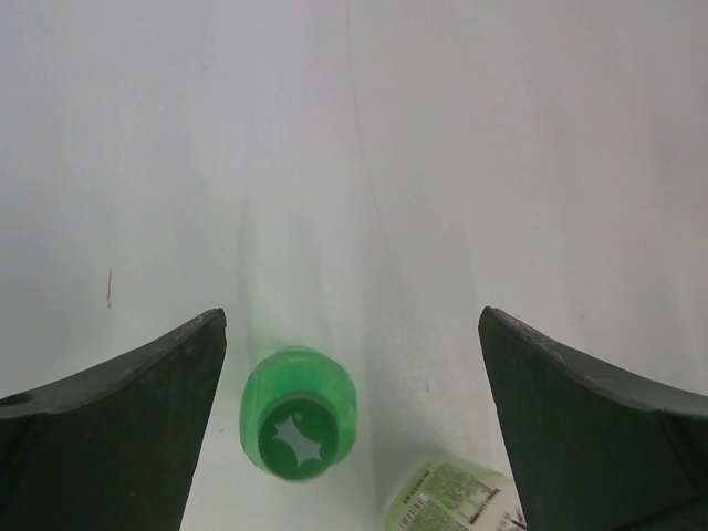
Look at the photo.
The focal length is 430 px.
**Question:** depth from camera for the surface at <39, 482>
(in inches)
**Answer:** Roughly 2.5 in from the viewpoint.

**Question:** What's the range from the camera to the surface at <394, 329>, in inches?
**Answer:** 13.3 in, roughly.

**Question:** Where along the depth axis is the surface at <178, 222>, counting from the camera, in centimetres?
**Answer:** Estimated at 31.9 cm.

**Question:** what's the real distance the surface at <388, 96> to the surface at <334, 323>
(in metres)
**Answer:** Looks like 0.211 m.

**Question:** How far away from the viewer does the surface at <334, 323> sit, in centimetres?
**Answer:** I'd say 32.8 cm.

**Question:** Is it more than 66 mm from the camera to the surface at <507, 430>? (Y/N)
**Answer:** Y

